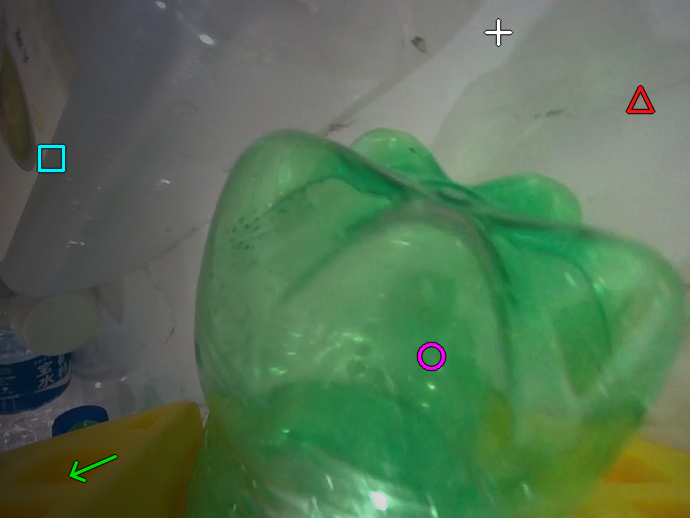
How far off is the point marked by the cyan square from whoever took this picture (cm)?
9.0

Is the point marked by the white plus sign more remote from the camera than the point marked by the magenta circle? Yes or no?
Yes.

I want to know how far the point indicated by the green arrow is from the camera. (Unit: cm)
6.9

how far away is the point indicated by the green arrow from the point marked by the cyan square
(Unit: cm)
6.4

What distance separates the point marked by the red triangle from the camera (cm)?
6.5

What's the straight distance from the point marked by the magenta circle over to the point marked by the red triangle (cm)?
5.3

